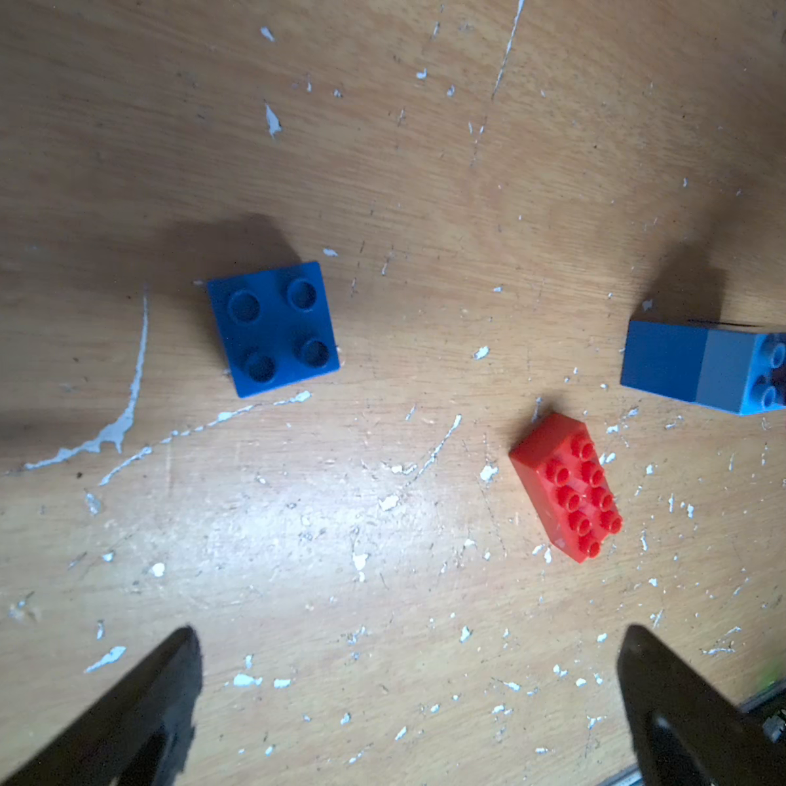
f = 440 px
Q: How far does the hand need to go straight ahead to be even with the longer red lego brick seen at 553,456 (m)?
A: 0.102
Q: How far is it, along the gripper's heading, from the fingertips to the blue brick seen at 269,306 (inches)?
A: 2.4
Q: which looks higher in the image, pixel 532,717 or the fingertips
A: the fingertips
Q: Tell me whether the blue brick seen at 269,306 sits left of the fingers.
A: yes
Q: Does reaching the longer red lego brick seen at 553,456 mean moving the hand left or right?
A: right
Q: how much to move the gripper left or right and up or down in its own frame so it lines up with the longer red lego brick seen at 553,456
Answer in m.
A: 0.069 to the right and 0.023 down
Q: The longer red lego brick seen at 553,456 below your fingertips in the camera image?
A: no
